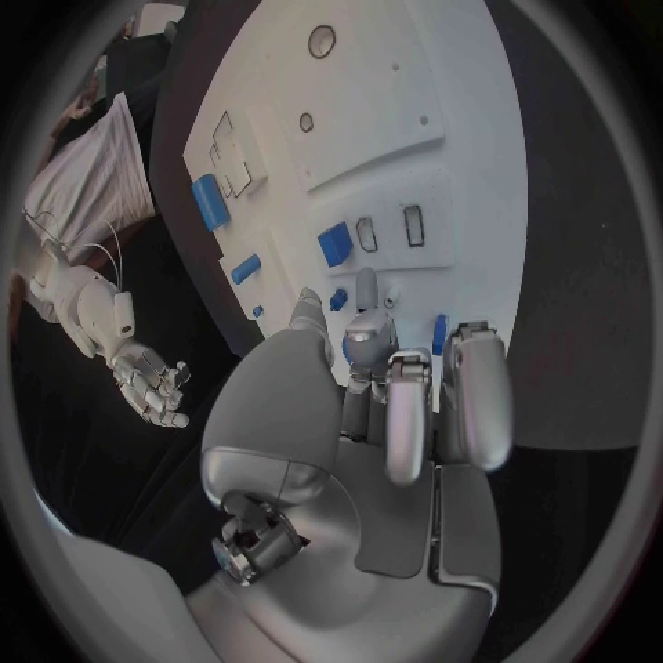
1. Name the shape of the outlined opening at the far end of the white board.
Round, like a circle.
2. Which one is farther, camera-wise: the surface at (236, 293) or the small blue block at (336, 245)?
The surface at (236, 293)
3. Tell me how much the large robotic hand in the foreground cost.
The photo doesn't show what the robotic hand cost, so I can't tell.
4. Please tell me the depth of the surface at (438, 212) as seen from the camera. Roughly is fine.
Around 4 inches
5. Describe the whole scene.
A silvery robotic hand reaches over a white table holding white boards with dark-outlined openings and several blue pieces. Another, pale robotic hand is on the left, near a person in a light-coloured top. The view is rounded and dark at the edges, as if through a wide-angle lens.
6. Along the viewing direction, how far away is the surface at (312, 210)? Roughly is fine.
Around 6 inches
